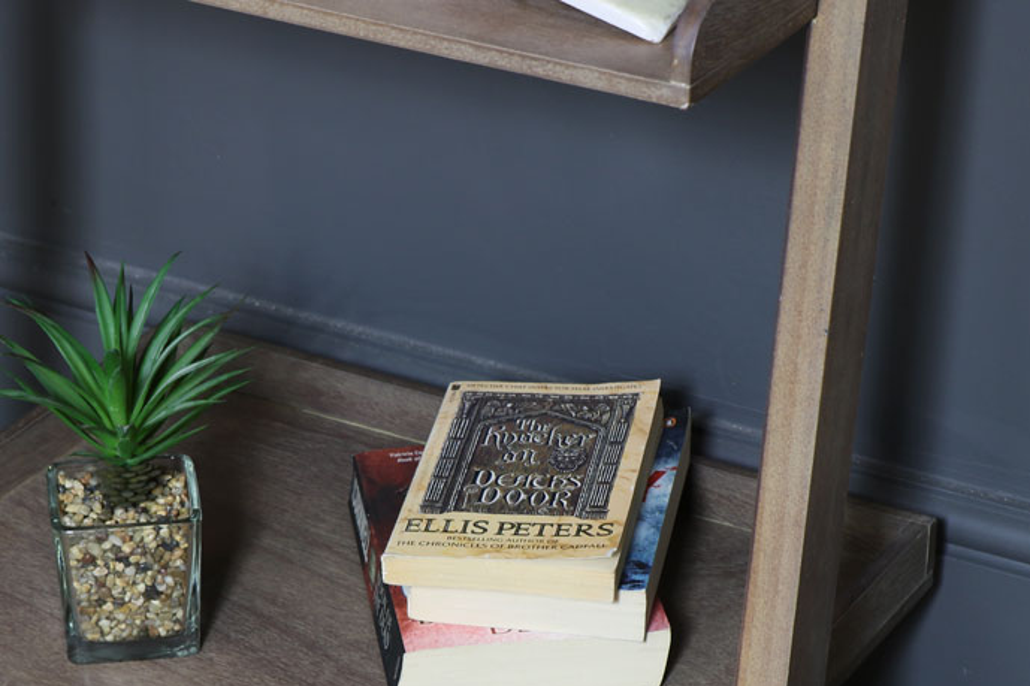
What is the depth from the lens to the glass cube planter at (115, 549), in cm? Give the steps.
Edges: (82, 455), (82, 664)
Actual size across the line of sight ≈ 10.3 cm
Size in the image = 664 - 455 = 209 px
Focal length ≈ 4180 px
Distance = focal length · actual size / size in the image = 4180 · 10.3 / 209 = 206.0 cm
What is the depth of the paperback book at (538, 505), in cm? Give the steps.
Edges: (384, 580), (659, 383)
Actual size across the line of sight ≈ 16.6 cm
Size in the image = √((659 - 384)² + (580 - 383)²) = 338 px
Distance = focal length · actual size / size in the image = 4180 · 16.6 / 338 = 205.3 cm
